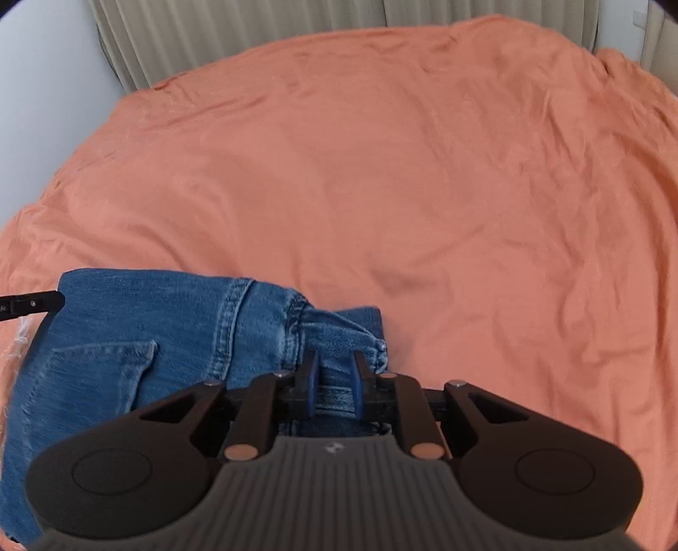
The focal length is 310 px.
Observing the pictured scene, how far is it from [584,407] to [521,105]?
434 millimetres

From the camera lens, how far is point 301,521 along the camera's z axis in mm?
40

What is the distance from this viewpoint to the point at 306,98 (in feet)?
1.425

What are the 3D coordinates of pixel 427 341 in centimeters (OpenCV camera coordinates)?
(5.6, 3.2, 18.8)

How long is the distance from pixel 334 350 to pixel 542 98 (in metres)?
0.513

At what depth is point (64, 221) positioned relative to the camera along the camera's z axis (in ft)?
1.150

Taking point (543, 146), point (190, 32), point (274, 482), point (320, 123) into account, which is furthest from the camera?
point (190, 32)

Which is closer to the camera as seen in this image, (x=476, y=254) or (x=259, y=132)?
(x=476, y=254)

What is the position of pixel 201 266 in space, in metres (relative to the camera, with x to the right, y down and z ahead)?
(-0.114, -0.019, 0.258)

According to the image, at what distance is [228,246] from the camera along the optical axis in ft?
0.870

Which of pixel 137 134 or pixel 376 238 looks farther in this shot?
pixel 137 134

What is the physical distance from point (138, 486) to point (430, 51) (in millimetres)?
776

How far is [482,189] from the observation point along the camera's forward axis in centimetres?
25.9

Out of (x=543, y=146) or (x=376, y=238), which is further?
(x=543, y=146)

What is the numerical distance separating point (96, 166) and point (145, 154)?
5.92 inches

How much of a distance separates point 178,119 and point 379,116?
15.29 inches

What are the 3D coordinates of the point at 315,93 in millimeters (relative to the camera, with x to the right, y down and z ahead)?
(-32, -313, 445)

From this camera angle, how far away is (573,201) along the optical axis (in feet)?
0.780

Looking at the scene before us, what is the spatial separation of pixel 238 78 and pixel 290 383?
28.61 inches

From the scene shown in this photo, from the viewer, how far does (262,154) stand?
0.344m

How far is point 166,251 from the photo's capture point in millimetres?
275

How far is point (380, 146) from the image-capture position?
321 millimetres

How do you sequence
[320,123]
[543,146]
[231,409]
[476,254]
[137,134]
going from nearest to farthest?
[231,409] < [476,254] < [543,146] < [320,123] < [137,134]
